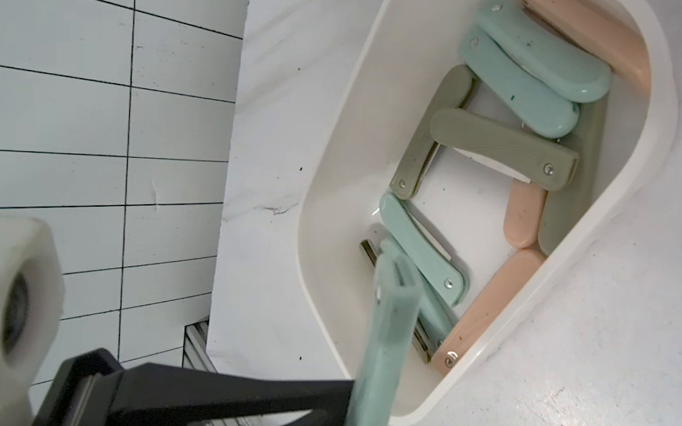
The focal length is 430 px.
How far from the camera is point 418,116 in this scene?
0.298 metres

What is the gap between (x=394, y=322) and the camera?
12.3 centimetres

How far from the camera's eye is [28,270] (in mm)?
116

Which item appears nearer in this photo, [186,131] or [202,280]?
[186,131]

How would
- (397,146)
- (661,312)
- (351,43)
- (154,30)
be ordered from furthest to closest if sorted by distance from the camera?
(154,30) → (351,43) → (397,146) → (661,312)

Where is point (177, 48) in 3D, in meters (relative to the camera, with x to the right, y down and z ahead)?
(-0.193, -0.191, 0.586)

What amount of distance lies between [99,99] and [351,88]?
1.347ft

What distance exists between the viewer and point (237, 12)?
0.602 metres

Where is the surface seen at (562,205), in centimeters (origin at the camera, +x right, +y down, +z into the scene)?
(11.7, -0.4, 20.7)

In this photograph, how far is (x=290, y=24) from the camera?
458 mm

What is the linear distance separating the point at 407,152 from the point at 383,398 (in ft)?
0.650

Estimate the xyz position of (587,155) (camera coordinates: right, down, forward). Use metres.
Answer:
(0.125, -0.028, 0.198)

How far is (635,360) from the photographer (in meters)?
0.187

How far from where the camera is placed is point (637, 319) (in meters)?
0.187

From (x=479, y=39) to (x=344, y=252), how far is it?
0.171 metres

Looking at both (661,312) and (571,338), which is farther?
(571,338)

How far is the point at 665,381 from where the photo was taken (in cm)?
17.6

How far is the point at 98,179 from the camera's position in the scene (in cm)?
59.5

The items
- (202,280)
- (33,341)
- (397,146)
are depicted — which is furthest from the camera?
(202,280)

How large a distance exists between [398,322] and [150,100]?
554mm

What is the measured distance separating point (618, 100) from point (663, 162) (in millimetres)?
37

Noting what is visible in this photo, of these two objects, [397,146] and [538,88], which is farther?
[397,146]

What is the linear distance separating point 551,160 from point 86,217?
22.62 inches
